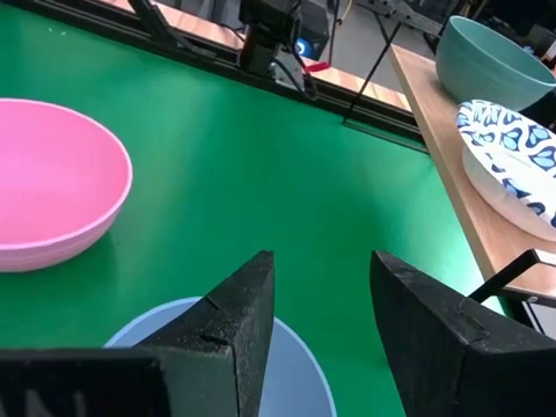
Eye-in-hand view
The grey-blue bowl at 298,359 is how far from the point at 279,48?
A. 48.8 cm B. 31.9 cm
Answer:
A.
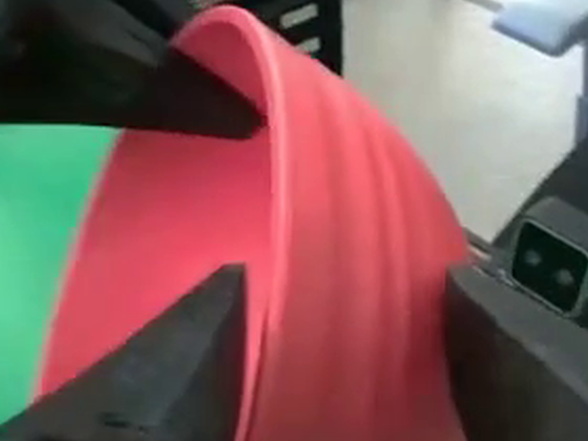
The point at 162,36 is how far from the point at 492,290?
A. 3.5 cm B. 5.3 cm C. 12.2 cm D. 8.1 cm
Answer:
C.
